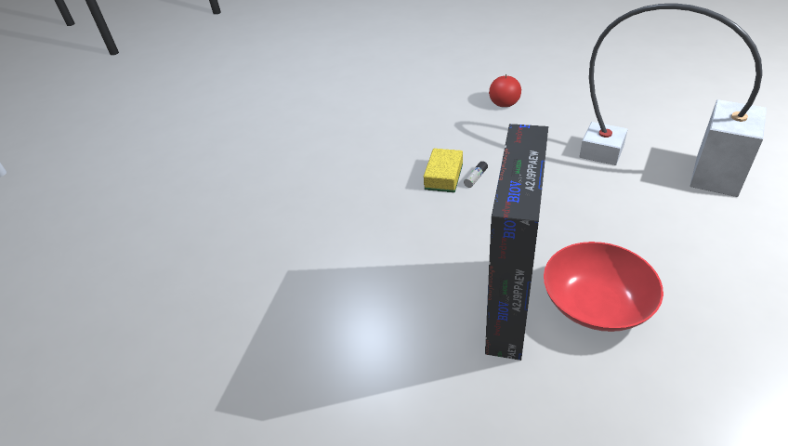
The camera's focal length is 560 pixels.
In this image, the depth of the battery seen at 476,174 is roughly 114.8 cm.
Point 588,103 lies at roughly 134.2 cm from the camera.
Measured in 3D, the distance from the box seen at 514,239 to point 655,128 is 75.3 cm.
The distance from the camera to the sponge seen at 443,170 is 113.8 cm.
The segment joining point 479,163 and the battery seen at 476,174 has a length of 4.1 cm.
